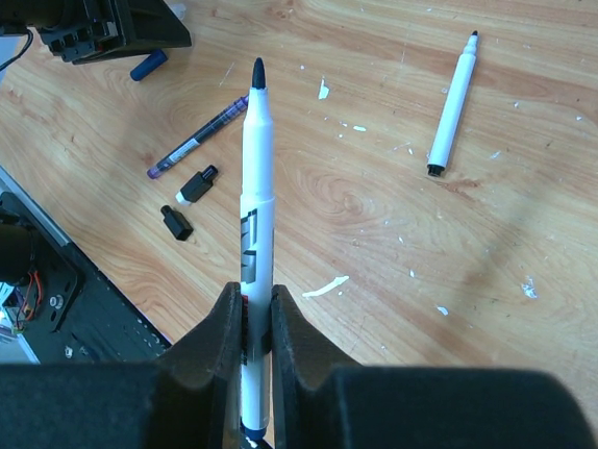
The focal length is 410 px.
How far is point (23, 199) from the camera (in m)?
0.477
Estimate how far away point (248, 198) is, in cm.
11.2
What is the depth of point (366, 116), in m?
0.265
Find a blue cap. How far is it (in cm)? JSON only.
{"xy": [156, 58], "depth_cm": 37.3}
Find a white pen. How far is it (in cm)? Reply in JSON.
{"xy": [439, 155], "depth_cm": 22.9}
